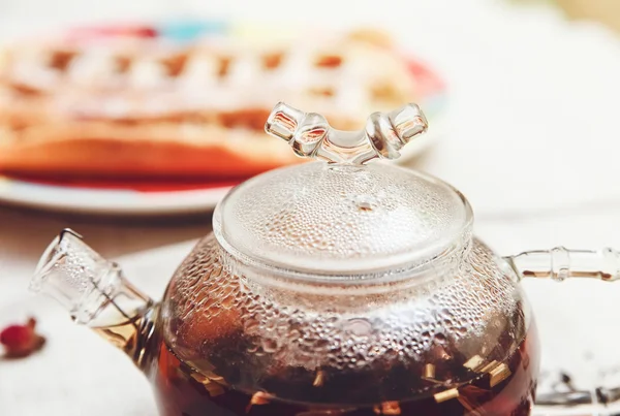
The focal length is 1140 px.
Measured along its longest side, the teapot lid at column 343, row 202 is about 68 millimeters.
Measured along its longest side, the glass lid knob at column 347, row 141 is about 44 millimeters.
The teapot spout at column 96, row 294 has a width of 20 millimeters.
